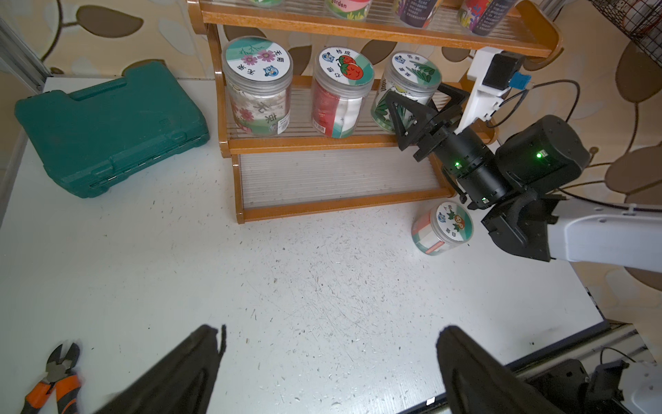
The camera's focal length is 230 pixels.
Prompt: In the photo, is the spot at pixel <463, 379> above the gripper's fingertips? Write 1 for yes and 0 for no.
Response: 0

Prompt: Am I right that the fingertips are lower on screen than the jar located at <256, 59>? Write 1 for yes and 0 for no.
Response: 1

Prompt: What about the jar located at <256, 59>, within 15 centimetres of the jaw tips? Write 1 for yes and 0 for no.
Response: 0

